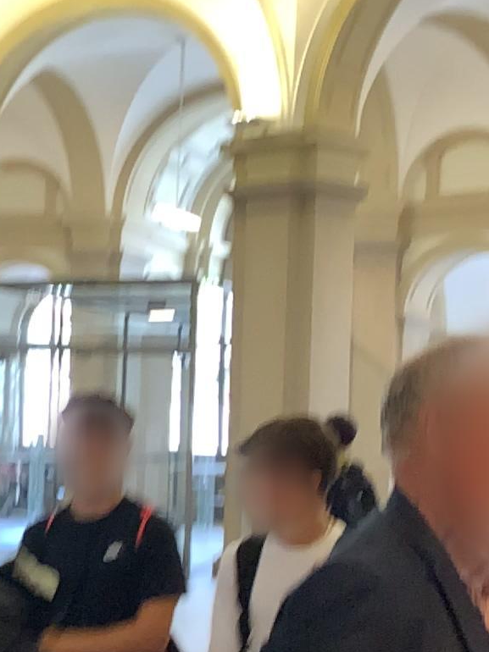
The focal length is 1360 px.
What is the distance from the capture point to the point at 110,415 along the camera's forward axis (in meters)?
3.51

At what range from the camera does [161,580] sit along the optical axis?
3.45 metres

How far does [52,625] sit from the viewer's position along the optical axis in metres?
3.38

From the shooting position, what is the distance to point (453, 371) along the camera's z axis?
1.74 metres

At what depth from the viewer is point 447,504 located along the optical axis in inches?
67.9

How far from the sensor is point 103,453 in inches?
137
